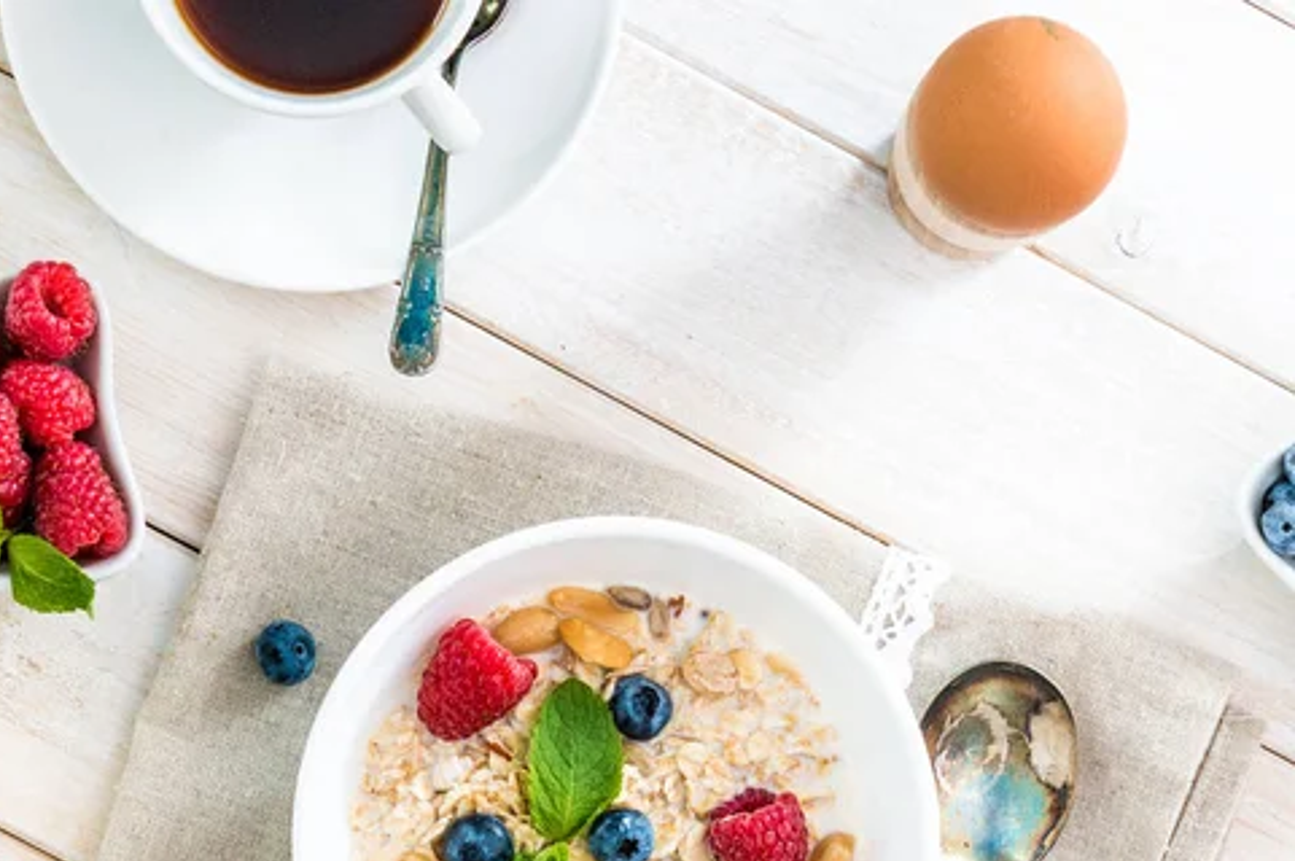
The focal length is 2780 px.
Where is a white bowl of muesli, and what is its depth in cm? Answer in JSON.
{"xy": [617, 840], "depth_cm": 60.5}
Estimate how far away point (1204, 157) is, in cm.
66.3
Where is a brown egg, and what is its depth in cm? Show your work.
Location: (1008, 135)
Edges: (916, 227), (1097, 49)
Size in the image = sqrt((1097 - 916)**2 + (227 - 49)**2) = 254 px
Actual size ~ 5.6 cm
Distance = focal length * actual size / size in the image = 2780 * 5.6 / 254 = 61.3 cm
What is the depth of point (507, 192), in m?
0.624
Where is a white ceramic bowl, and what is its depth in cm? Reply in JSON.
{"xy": [865, 803], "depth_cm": 61.9}
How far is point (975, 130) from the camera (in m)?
0.610
